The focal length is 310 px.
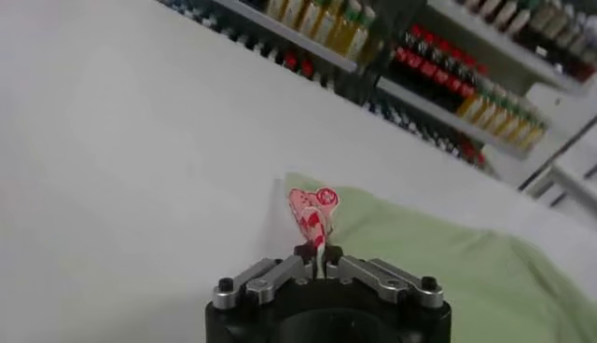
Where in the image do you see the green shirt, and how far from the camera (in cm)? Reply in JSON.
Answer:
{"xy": [448, 261], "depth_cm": 34.6}

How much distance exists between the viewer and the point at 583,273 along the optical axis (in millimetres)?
500

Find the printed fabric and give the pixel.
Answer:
(312,207)

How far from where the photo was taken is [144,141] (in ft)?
0.804

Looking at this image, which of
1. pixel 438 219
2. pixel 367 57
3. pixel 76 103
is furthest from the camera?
pixel 367 57

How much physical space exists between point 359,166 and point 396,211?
0.075 metres

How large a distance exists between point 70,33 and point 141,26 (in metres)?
0.108

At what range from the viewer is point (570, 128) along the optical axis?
1.374m

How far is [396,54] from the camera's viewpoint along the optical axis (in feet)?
4.165

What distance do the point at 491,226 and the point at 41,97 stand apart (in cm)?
55.0

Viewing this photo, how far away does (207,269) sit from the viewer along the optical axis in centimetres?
20.2

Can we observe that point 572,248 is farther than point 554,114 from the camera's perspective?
No

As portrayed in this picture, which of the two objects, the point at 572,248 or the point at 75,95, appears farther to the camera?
the point at 572,248

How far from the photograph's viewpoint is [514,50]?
1226mm

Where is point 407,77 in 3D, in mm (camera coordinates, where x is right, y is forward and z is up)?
(464, 1340, 425)

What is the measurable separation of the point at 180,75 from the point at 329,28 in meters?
1.015

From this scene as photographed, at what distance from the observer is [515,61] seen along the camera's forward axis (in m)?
1.548

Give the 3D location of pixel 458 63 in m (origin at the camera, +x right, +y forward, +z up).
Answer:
(0.673, 1.303, 0.475)

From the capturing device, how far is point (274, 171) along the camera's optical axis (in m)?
0.302
